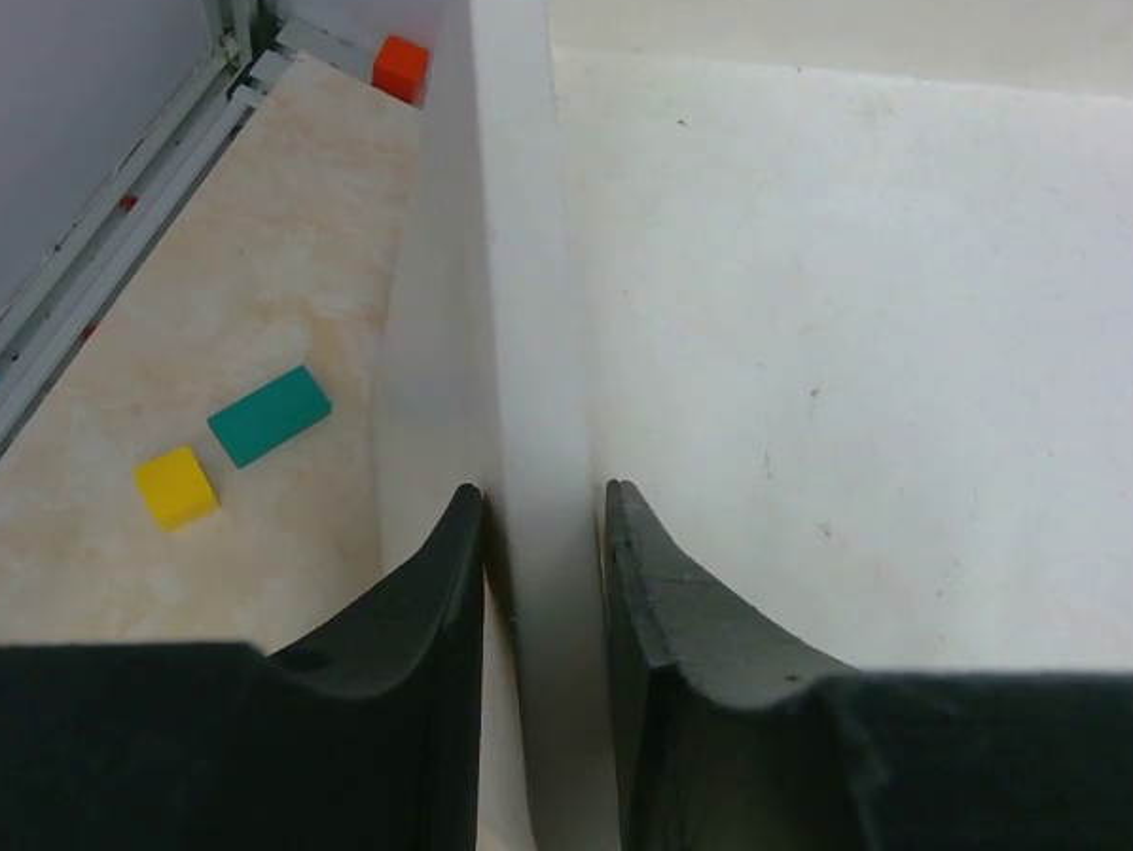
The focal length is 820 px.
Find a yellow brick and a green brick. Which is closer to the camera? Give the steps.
Yellow brick: at (175, 486), depth: about 34.2 cm
Green brick: at (287, 406), depth: about 37.8 cm
Depths: 34.2 < 37.8
Closer: yellow brick
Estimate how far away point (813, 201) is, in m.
0.193
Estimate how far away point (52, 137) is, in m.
0.391
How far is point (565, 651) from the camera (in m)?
0.116
